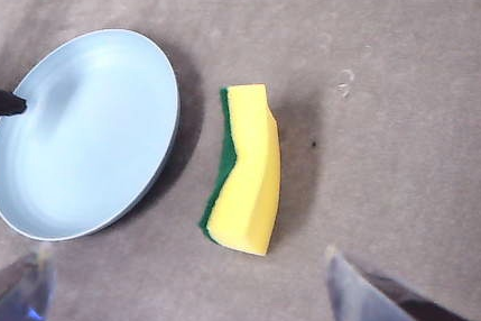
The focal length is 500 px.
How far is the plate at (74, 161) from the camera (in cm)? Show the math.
True span ≈ 19.9 cm
Edge pixels: (29, 236), (140, 35)
Apparent span = √((140 - 29)² + (236 - 35)²) = 230 px
Depth = focal length · true span / apparent span = 500 · 19.9 / 230 = 43.3 cm
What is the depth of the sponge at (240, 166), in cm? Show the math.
True span ≈ 4.0 cm
Edge pixels: (219, 163), (279, 172)
Apparent span = √((279 - 219)² + (172 - 163)²) = 61 px
Depth = focal length · true span / apparent span = 500 · 4.0 / 61 = 32.8 cm
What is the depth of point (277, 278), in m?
0.341
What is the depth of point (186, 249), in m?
0.378
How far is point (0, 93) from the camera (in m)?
0.454
